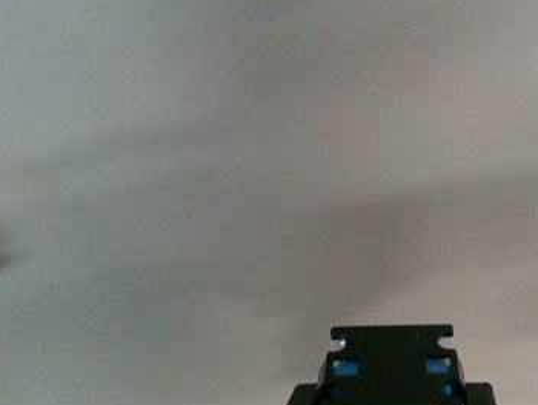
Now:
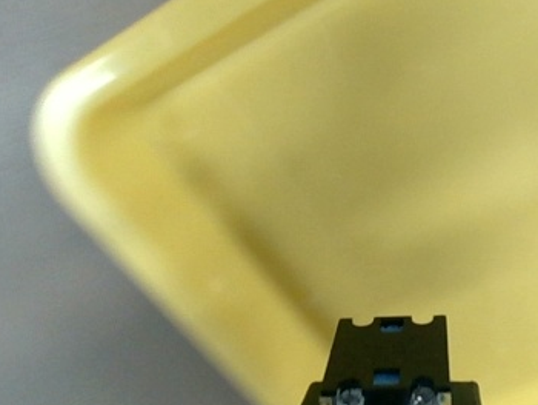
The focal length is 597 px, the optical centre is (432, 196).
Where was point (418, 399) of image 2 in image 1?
moved
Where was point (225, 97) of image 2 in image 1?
out of view
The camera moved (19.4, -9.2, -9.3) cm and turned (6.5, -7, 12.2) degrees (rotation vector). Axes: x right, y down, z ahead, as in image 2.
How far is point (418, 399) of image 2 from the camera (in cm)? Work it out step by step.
In image 1: it moved, so can't triangulate
Depth by eye ≈ 12.8 cm
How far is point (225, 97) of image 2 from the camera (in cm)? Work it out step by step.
In image 1: out of view, so can't triangulate
Depth by eye ≈ 22.2 cm
